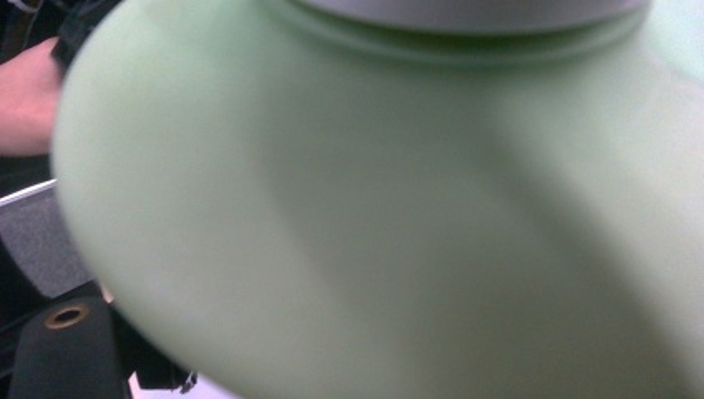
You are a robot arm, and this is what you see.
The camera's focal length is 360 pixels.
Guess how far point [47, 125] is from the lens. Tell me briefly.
The scene depth at point [47, 125] is 233 millimetres.
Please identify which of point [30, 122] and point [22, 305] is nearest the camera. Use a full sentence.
Looking at point [30, 122] and point [22, 305], what sits nearer the lens is point [30, 122].
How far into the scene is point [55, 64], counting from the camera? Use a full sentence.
The estimated depth of point [55, 64] from the camera is 219 millimetres.
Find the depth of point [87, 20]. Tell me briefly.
Point [87, 20] is at a depth of 205 millimetres.
